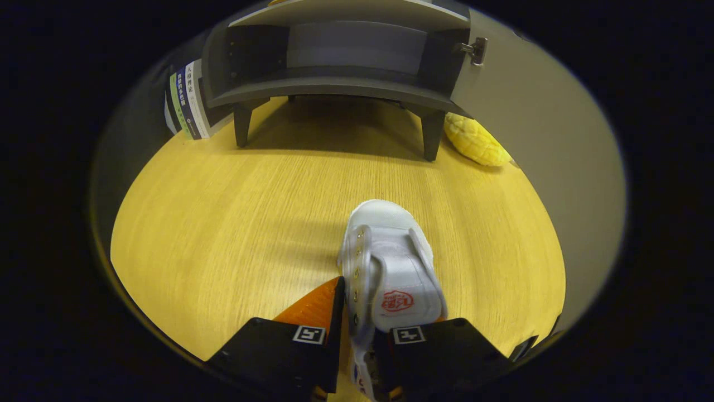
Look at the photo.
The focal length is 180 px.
Q1. How far is the yellow pineapple-shaped plush near (477, 142) from me, looking through this camera, in metres? Digits only.
A1. 0.270

Q2. How far is the wooden tabletop near (251, 212) from me, looking through this camera, in metres? Digits only.
A2. 0.187

Q3. How far is the spot at pixel (241, 300) from me, looking through this camera, in metres? Digits only.
A3. 0.127

Q4. How far is the spot at pixel (442, 247) from me, looking through this camera, in metres? Digits only.
A4. 0.185

Q5. How far is the spot at pixel (482, 113) from me, looking through this camera, in metres? Digits only.
A5. 0.122

Q6. How far is the spot at pixel (298, 203) from me, looking through this camera, in metres? Digits only.
A6. 0.202

